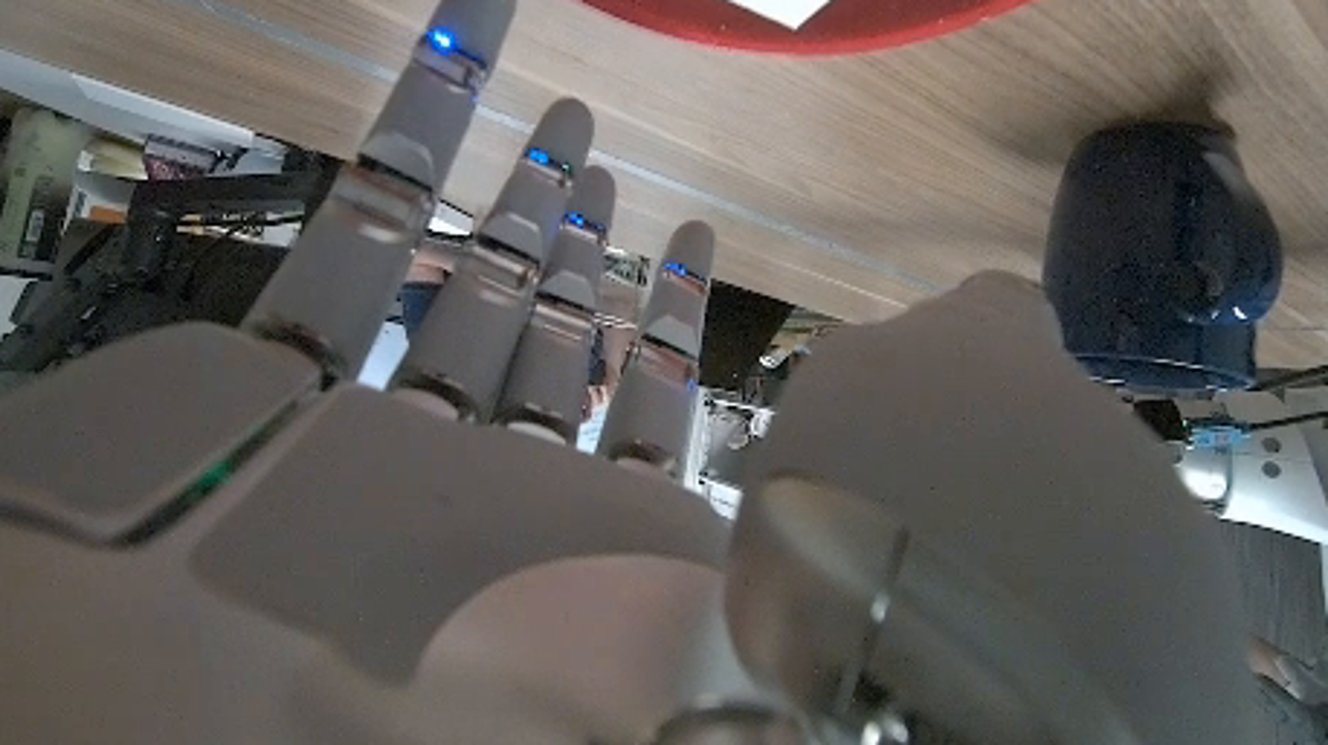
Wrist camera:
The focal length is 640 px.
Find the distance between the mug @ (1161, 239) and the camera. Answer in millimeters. 267 millimeters
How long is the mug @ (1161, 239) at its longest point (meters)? 0.119 meters
